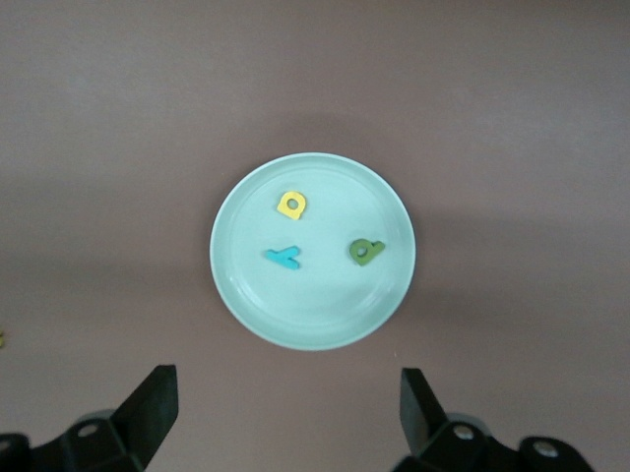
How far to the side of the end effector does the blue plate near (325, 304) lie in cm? Roughly 2.1 cm to the right.
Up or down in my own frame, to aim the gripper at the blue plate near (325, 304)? It's down in the gripper's frame.
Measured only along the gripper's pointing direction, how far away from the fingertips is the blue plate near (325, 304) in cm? Approx. 23.4 cm.
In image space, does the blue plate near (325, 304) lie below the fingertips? No.
